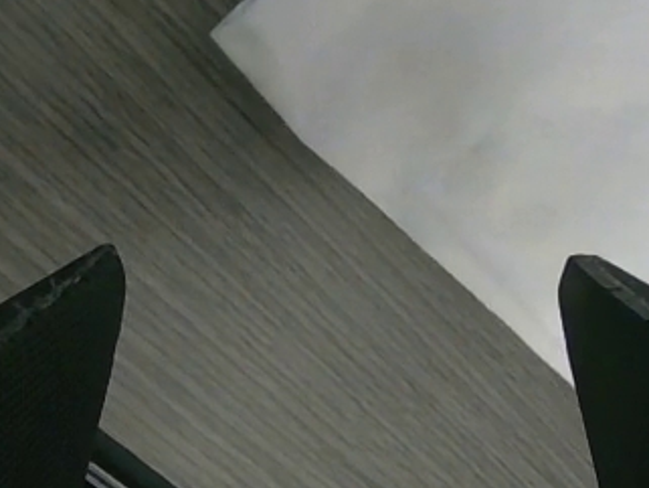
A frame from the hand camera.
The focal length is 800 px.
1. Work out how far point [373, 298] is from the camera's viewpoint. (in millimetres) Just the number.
197
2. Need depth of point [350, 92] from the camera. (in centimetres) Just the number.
17.4
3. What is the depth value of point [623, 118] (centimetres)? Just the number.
18.6
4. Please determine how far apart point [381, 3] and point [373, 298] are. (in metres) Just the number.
0.072
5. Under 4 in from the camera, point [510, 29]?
Nope
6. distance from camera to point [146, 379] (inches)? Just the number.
7.8
